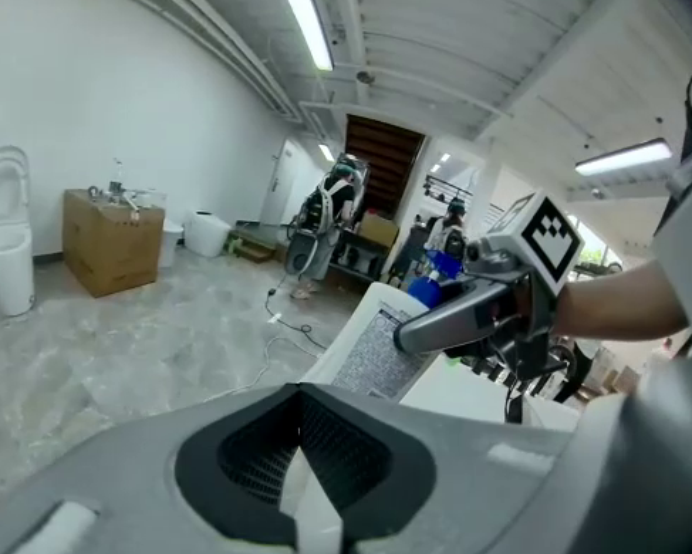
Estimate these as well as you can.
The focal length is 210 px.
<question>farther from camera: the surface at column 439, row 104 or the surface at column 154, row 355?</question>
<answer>the surface at column 439, row 104</answer>
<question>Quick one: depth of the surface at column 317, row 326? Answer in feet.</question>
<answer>6.4 feet</answer>
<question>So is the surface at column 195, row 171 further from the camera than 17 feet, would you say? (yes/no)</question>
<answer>no</answer>
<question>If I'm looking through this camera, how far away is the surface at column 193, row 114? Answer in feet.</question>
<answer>5.8 feet</answer>
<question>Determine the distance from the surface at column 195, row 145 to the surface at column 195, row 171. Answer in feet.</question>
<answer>1.1 feet</answer>
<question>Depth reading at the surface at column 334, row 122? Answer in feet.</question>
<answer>11.8 feet</answer>
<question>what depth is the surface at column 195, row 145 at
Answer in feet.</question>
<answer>6.5 feet</answer>
